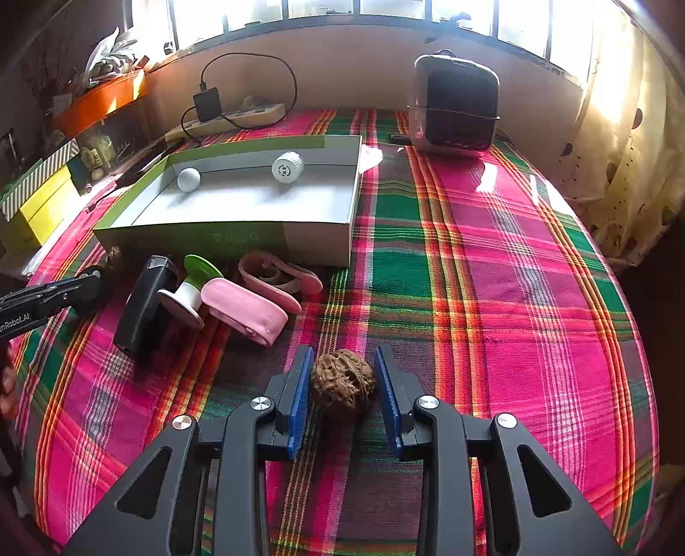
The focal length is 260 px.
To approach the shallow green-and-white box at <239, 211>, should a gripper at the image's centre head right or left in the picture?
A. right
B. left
B
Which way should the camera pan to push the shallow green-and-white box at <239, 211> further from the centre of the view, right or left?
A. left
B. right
B
